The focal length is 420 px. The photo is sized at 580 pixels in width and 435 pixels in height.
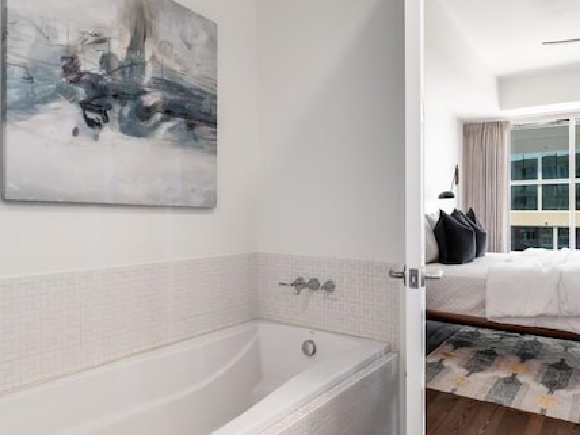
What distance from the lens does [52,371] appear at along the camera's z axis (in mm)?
1599

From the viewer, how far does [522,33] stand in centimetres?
398

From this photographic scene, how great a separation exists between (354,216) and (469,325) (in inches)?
70.2

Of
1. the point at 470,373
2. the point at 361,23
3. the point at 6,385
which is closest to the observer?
the point at 6,385

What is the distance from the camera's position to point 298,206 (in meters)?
2.38

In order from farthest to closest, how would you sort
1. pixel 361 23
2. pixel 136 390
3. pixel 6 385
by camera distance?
pixel 361 23
pixel 136 390
pixel 6 385

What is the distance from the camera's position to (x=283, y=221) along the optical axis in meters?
2.44

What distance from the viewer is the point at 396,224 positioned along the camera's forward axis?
207 centimetres

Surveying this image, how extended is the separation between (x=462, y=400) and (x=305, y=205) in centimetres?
144

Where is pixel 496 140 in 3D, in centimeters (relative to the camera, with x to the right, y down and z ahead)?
(288, -107, 571)

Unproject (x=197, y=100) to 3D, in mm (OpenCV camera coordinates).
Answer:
(-466, -590, 2149)

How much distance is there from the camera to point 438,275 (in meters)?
1.42

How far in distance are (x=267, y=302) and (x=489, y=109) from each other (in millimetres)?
4431

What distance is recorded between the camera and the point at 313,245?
233cm

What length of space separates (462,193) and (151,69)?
5.06 meters

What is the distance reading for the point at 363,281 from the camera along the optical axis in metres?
2.15

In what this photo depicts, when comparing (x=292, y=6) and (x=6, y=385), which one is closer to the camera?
(x=6, y=385)

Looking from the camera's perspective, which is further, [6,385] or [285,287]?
[285,287]

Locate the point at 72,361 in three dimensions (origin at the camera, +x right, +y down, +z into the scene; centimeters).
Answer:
(-84, 55, 166)

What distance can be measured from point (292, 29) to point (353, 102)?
1.98 feet

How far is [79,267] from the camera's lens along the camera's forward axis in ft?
5.59

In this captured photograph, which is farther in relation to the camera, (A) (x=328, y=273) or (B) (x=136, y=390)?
(A) (x=328, y=273)

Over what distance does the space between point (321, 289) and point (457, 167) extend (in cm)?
411
